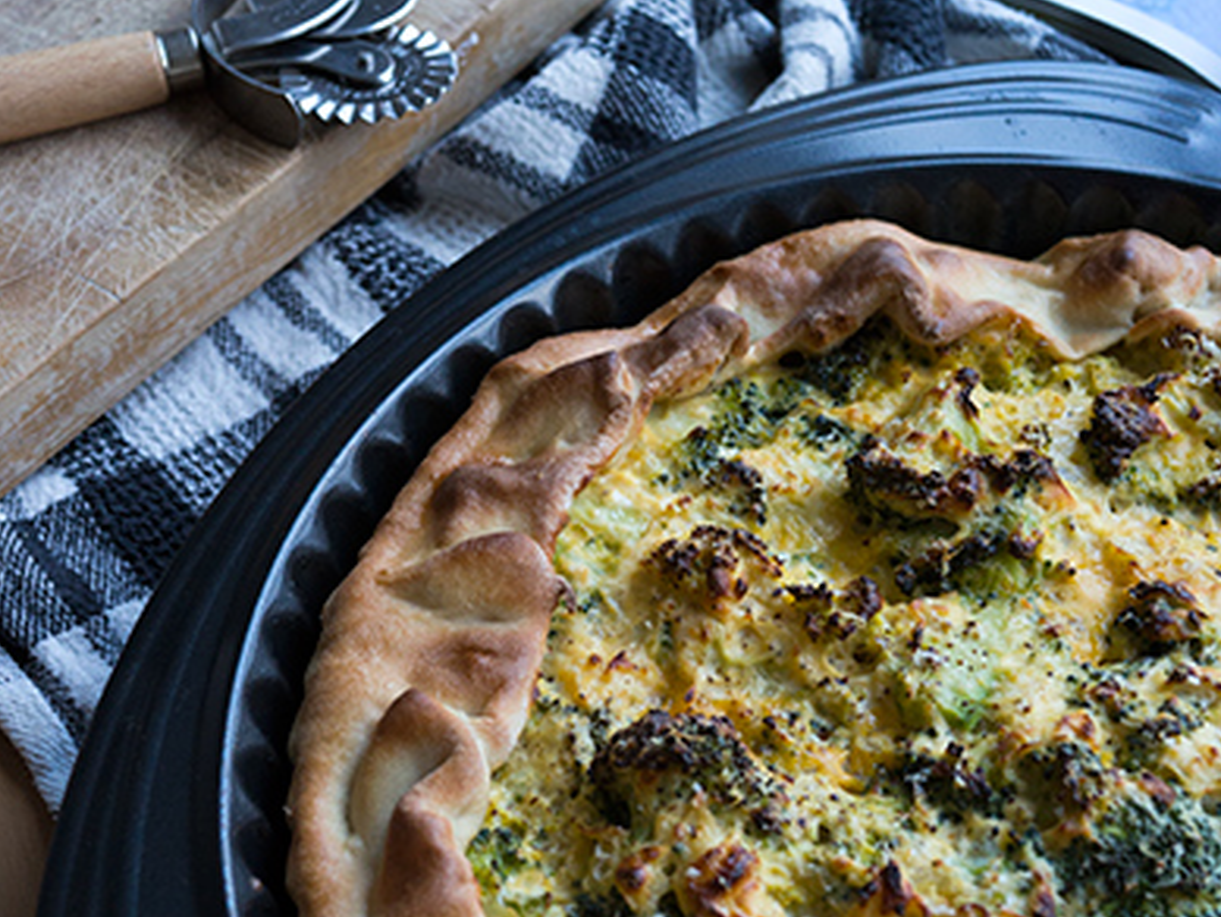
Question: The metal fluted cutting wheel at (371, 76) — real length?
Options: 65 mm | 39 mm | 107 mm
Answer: 39 mm

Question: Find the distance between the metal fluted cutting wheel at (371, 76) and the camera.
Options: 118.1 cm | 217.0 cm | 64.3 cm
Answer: 64.3 cm

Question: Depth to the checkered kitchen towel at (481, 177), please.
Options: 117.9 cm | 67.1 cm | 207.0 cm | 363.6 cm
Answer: 67.1 cm

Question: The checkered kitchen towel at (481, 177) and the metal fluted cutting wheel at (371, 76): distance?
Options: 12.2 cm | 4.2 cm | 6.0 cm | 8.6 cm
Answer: 4.2 cm

